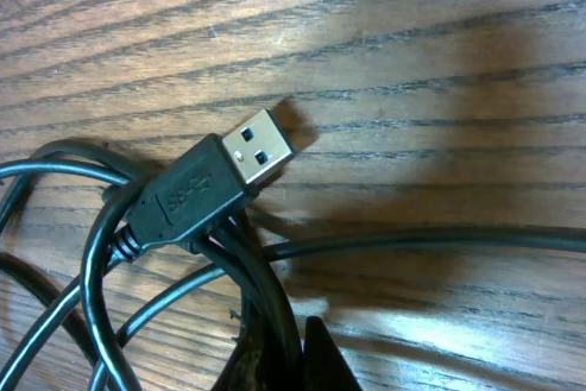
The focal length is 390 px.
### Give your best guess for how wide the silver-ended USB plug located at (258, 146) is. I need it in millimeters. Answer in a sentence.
The width of the silver-ended USB plug located at (258, 146) is 13 mm.

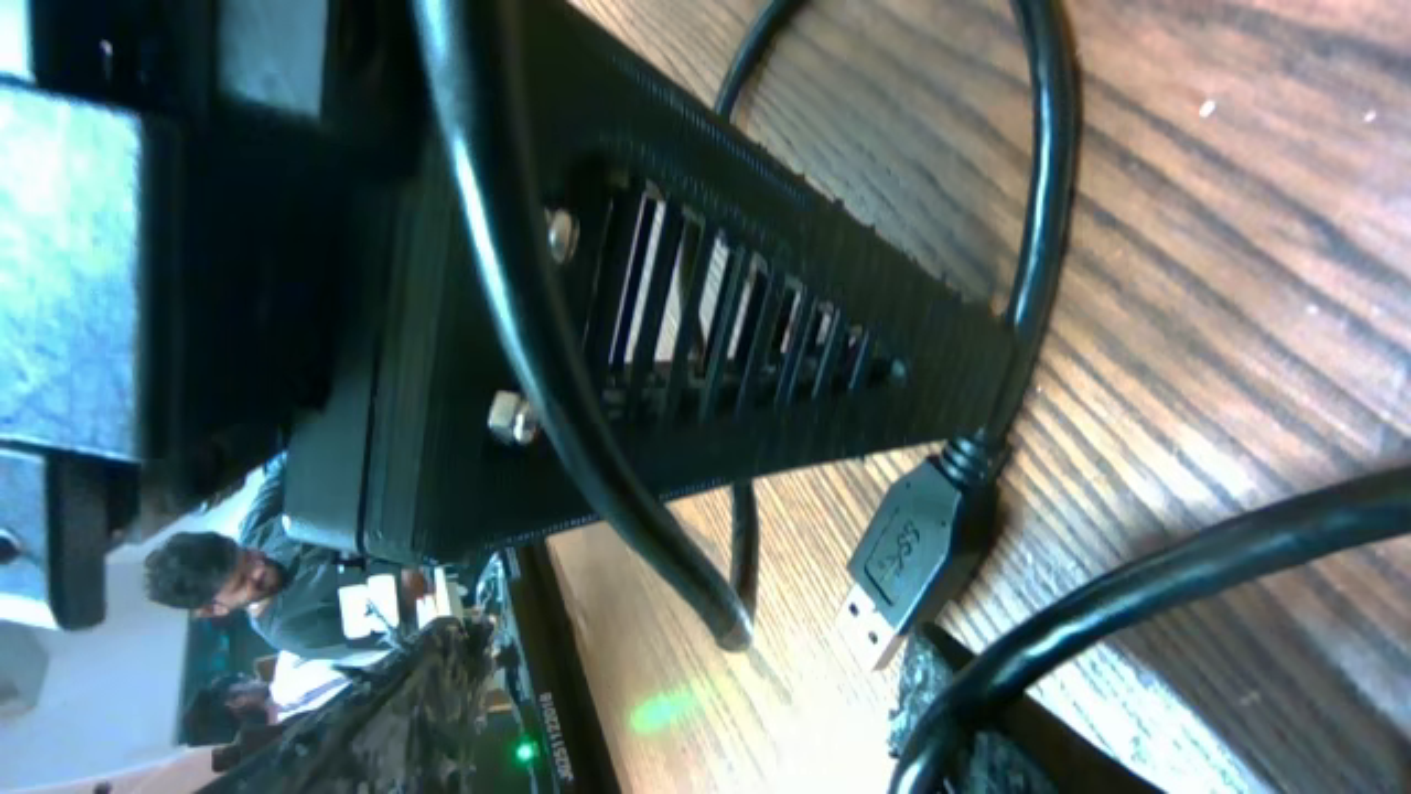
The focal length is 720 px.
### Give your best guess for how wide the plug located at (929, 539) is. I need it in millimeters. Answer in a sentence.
The width of the plug located at (929, 539) is 17 mm.

